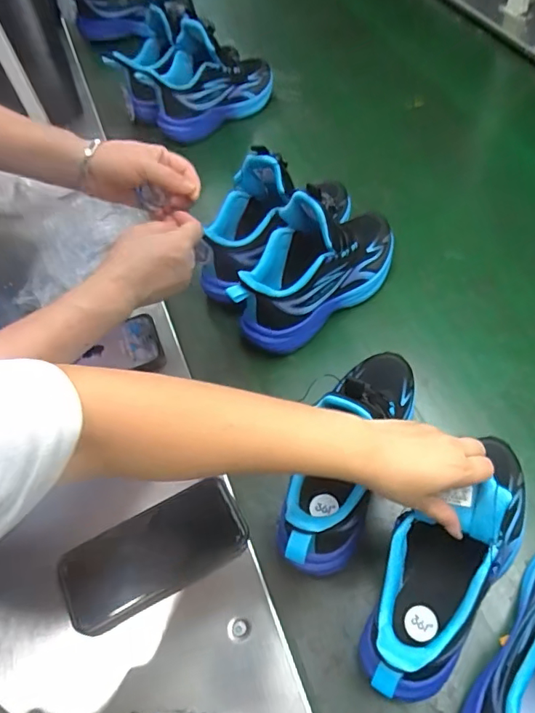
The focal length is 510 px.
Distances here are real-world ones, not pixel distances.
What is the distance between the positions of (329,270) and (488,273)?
219 mm

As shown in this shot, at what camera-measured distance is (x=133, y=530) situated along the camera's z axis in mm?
486

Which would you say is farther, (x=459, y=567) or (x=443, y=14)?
(x=443, y=14)

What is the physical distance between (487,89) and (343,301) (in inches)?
29.43

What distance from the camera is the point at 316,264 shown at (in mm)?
561

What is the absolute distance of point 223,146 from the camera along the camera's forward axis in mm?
883

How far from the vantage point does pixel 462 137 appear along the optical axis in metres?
0.945

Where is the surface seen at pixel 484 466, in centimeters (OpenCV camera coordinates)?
(16.5, 8.4, 36.5)

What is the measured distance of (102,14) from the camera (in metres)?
1.122

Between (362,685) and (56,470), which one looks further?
(362,685)

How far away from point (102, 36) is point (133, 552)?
1.062 metres

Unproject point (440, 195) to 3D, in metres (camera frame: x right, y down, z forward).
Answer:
(0.272, -0.248, 0.775)

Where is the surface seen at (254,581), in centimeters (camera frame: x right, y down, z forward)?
(-1.2, 27.3, 61.1)

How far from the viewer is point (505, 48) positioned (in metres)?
1.062

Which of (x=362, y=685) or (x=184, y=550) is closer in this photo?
(x=362, y=685)

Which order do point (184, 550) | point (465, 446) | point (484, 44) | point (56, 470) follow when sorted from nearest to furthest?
point (56, 470), point (465, 446), point (184, 550), point (484, 44)

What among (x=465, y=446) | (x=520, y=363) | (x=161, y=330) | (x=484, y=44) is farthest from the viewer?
(x=484, y=44)

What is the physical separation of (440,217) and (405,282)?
155 mm

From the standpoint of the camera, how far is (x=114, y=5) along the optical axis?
1.132 m

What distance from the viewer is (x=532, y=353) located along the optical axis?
564mm

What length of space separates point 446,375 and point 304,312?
18.3 cm

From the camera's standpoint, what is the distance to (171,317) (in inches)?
26.50

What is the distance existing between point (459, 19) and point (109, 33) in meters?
0.755
